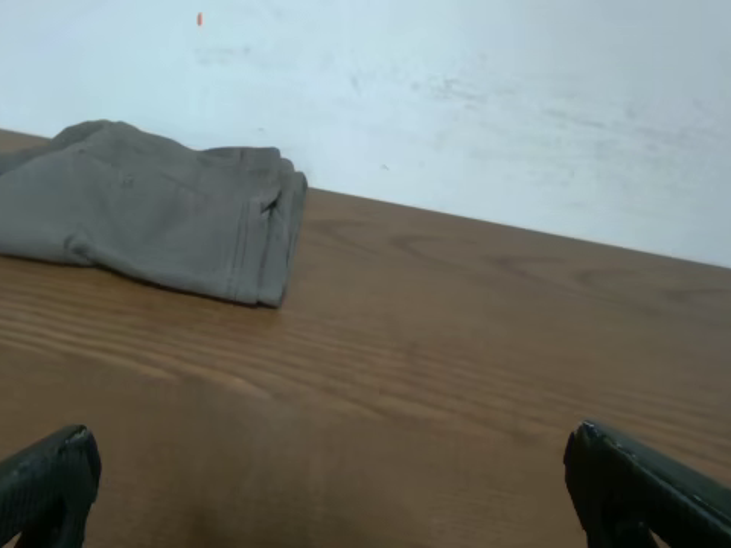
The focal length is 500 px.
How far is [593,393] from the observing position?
0.39 meters

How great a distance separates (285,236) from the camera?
453 mm

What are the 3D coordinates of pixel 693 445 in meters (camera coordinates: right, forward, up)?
(0.232, 0.362, -0.122)

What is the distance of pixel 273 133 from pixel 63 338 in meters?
0.34

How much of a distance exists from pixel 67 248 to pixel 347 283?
23.1cm

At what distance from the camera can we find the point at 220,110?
0.56 m

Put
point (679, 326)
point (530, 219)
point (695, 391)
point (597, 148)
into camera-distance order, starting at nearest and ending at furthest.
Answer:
point (695, 391), point (679, 326), point (597, 148), point (530, 219)

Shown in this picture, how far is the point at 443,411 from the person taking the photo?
33.9 cm

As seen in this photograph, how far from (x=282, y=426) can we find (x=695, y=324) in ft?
1.43

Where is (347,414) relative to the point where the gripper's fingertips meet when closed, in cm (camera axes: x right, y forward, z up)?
(-0.5, 22.4, -5.7)

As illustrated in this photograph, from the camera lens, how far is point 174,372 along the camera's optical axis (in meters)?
0.32

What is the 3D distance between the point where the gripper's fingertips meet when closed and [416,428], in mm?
240

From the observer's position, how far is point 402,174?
593 millimetres

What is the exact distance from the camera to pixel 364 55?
0.53 meters

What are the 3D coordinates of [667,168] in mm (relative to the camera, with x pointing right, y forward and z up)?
(344, 584, 121)

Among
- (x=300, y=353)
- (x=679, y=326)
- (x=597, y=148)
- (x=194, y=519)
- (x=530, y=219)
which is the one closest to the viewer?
(x=194, y=519)

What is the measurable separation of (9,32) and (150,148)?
8.25 inches

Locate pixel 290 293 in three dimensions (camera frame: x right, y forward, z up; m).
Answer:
(-0.064, 0.417, -0.016)

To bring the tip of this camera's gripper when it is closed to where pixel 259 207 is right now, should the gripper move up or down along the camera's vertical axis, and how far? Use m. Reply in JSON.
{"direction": "up", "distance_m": 0.094}

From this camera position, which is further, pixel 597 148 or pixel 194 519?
pixel 597 148

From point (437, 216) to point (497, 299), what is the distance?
16.2 cm

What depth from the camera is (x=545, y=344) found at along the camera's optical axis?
430 mm

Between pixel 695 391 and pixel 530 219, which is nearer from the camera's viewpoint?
pixel 695 391

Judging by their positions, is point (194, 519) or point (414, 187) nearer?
point (194, 519)

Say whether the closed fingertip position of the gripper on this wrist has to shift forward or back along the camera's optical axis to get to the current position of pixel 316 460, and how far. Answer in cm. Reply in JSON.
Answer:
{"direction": "forward", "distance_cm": 19.0}

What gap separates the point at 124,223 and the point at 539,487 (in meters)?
0.36

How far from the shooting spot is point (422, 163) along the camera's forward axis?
58.5cm
